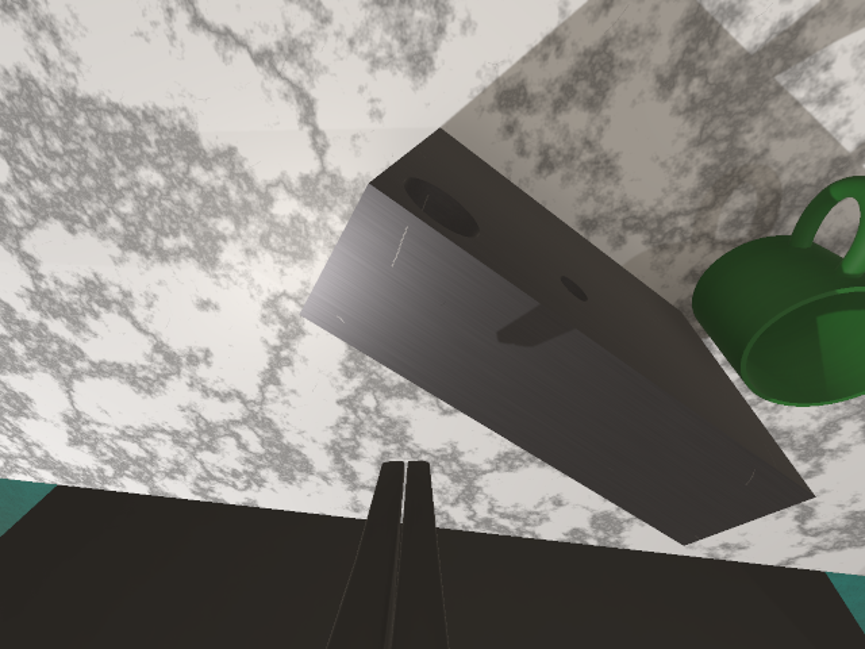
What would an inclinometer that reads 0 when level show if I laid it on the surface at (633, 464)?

~0°

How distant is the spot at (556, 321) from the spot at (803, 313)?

~9.6 in

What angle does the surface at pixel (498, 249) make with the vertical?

~0°

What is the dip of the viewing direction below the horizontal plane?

~55°

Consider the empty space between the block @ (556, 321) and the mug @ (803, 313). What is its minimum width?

~0.3 in

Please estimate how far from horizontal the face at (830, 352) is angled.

~90°

